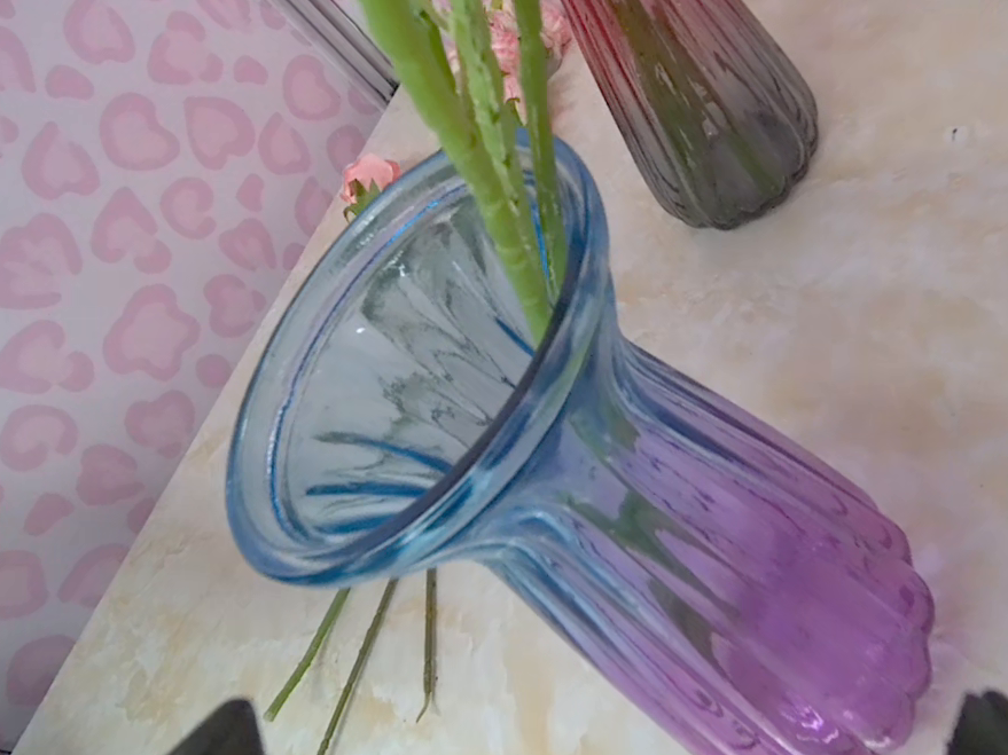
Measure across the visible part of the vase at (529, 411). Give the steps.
True span ≈ 21.2 cm
Opposite edges: (290, 304), (928, 590)
Span in pixels = √((928 - 290)² + (590 - 304)²) = 699 px
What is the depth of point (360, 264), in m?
0.195
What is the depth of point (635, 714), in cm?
32.1
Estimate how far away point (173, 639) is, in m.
0.553
